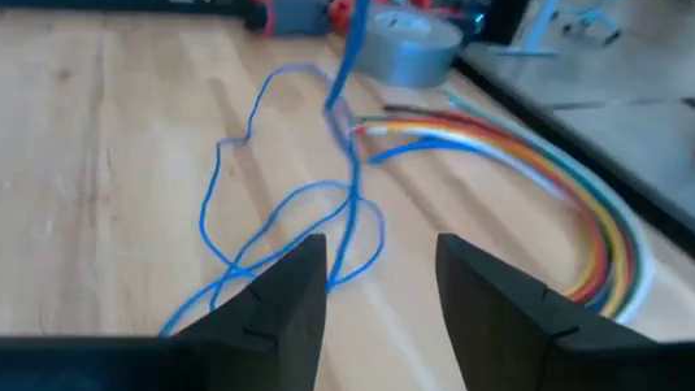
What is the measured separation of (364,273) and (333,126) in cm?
16.7

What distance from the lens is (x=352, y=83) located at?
45.9 centimetres

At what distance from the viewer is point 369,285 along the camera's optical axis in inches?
10.06

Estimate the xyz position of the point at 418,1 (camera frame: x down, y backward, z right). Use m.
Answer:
(-0.270, -0.573, 0.099)

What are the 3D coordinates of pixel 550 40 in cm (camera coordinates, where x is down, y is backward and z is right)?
(-132.5, -353.2, 173.5)

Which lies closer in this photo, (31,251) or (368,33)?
(31,251)

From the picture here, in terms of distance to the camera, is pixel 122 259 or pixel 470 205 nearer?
pixel 122 259

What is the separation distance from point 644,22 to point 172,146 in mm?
5802

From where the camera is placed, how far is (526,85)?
107.10 inches

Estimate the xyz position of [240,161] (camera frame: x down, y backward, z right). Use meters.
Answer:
(-0.026, -0.319, -0.081)

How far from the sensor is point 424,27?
49.7 centimetres

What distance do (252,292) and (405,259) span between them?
0.705ft

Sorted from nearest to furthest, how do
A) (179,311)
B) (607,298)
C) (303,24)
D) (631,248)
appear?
1. (179,311)
2. (607,298)
3. (631,248)
4. (303,24)

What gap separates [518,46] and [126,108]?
3.418 metres

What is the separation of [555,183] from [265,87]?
28.5 centimetres

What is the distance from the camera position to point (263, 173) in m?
0.313

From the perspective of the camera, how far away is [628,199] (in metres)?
0.369

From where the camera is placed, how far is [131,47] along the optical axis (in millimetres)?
424

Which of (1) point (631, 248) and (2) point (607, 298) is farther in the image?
(1) point (631, 248)

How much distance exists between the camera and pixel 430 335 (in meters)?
0.236

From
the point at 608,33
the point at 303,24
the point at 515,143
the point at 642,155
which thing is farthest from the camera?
the point at 608,33

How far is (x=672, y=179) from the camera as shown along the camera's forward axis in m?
2.111
